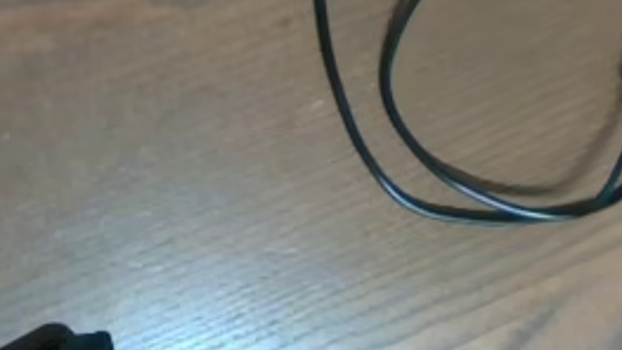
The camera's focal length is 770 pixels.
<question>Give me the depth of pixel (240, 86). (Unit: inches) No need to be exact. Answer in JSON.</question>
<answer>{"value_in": 12}</answer>
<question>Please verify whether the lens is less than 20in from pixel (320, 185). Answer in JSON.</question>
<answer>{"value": true}</answer>
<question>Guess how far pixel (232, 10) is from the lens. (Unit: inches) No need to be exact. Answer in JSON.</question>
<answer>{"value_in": 12}</answer>
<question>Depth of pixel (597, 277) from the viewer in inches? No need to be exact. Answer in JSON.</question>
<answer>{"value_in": 14}</answer>
